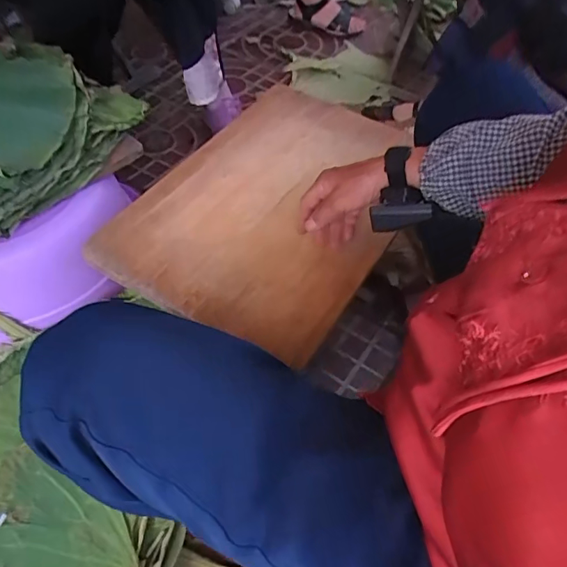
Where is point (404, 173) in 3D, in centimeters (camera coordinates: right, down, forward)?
(13.0, -11.9, 52.1)

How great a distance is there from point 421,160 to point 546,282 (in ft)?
0.976

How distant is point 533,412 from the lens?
8.36 inches

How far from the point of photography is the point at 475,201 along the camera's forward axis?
1.598 feet

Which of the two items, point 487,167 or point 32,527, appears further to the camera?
point 32,527

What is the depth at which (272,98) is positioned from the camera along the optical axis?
2.791 feet

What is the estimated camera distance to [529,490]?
0.661 ft

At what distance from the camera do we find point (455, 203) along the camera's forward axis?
499mm

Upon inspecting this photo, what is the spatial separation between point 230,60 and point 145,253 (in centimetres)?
102.8

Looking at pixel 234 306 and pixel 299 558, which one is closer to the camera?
pixel 299 558

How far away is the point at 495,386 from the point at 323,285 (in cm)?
38.9

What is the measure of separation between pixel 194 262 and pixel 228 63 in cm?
103.1

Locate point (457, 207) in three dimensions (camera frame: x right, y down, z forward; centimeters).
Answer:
(18.1, -7.9, 50.2)

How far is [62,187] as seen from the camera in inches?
29.77

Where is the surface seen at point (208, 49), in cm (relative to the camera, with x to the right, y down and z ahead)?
(-16.5, -51.6, 106.9)

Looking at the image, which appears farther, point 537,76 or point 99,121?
point 537,76

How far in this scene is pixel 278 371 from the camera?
1.310 ft

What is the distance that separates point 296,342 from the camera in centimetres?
58.1

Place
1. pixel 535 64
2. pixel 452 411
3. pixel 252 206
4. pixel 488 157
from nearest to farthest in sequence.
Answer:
pixel 452 411, pixel 488 157, pixel 252 206, pixel 535 64

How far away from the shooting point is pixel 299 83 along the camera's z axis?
1.481 meters

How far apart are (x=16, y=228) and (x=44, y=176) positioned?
9.0cm

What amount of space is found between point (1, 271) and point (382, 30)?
5.487 feet

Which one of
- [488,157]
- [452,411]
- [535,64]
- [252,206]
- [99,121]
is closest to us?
[452,411]
